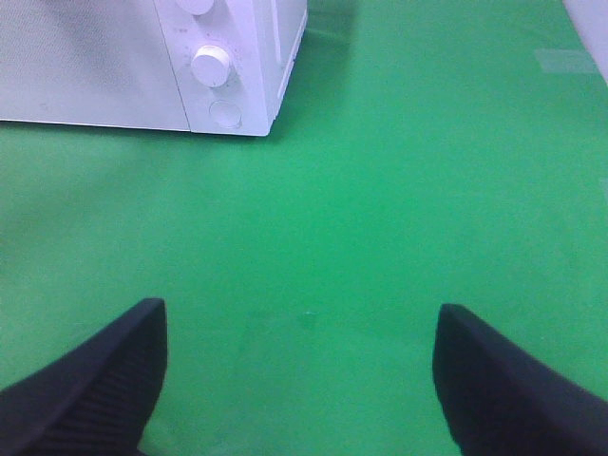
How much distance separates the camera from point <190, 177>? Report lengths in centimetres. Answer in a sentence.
In camera coordinates, point <190, 177> has a depth of 50.9 centimetres.

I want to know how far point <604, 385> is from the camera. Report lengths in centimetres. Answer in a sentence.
The estimated depth of point <604, 385> from the camera is 35.1 centimetres.

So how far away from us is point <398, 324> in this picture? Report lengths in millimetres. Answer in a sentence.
From the viewpoint of this photo, point <398, 324> is 388 millimetres away.

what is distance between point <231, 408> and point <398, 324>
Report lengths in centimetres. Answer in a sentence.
Between point <231, 408> and point <398, 324>, the distance is 14.5 centimetres.

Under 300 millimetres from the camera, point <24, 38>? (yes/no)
No.

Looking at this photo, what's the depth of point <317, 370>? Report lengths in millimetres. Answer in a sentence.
Seen from the camera, point <317, 370> lies at a depth of 366 millimetres.

